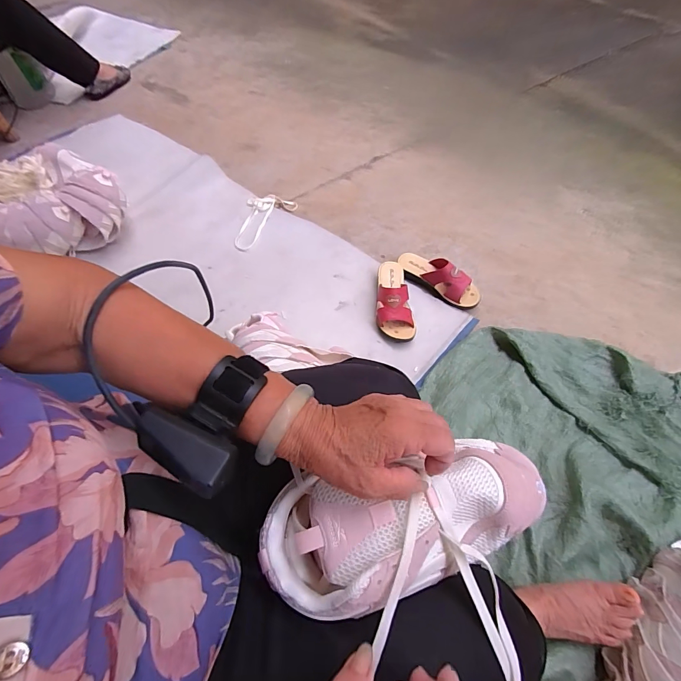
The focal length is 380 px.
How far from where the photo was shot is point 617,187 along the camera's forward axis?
1.202 m

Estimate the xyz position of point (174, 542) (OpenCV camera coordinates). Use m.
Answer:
(-0.121, 0.148, 0.273)

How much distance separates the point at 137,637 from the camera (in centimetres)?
22.8

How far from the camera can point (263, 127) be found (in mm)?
1411

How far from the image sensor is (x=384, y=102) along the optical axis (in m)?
1.523

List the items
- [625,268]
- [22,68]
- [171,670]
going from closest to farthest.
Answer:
[171,670]
[625,268]
[22,68]

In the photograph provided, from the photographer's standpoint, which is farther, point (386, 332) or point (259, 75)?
point (259, 75)

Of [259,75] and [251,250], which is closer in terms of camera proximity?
[251,250]

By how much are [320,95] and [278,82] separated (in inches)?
7.96

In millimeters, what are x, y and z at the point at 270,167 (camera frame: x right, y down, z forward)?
(-233, -579, 1286)

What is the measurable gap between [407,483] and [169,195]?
4.236 feet

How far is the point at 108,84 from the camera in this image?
1513 mm

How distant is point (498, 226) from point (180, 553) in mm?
1117

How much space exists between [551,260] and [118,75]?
1783 mm

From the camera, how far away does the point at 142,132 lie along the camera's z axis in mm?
1419

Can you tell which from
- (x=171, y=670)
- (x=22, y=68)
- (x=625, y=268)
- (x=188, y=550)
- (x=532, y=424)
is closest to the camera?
(x=171, y=670)

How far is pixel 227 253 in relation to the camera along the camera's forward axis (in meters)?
1.074

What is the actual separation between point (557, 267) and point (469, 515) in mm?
915

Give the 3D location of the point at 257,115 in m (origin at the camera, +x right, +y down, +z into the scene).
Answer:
(-0.315, -0.853, 1.464)

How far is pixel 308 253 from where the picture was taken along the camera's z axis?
3.466 ft

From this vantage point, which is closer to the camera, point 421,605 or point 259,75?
point 421,605

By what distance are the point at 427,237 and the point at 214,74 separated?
122.5 cm

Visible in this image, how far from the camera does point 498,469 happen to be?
30.9 cm
